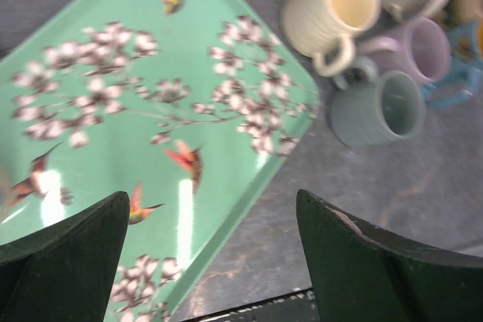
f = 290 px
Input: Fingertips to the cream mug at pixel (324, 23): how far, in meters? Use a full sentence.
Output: The cream mug at pixel (324, 23) is located 0.324 meters from the end effector's fingertips.
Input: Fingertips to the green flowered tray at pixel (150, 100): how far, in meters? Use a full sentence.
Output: The green flowered tray is located 0.230 meters from the end effector's fingertips.
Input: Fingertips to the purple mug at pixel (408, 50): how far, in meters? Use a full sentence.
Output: The purple mug at pixel (408, 50) is located 0.406 meters from the end effector's fingertips.
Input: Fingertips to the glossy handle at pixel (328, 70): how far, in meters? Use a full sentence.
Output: The glossy handle at pixel (328, 70) is located 0.330 meters from the end effector's fingertips.
